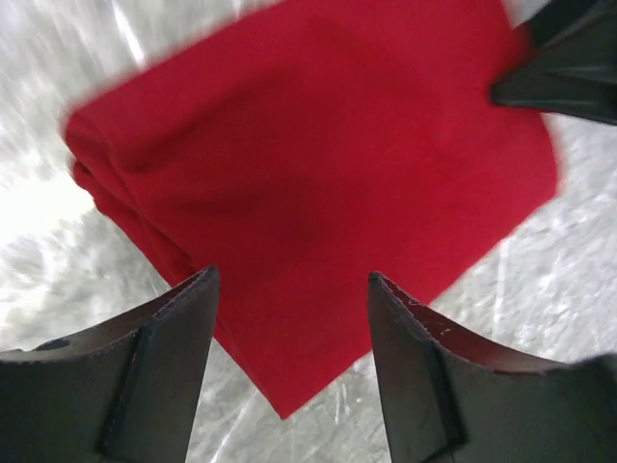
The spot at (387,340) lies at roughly 11.3 centimetres from the camera.
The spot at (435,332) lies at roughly 8.6 centimetres from the camera.
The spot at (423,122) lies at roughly 23.1 centimetres from the camera.
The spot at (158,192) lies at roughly 17.9 centimetres from the camera.
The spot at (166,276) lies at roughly 20.1 centimetres from the camera.
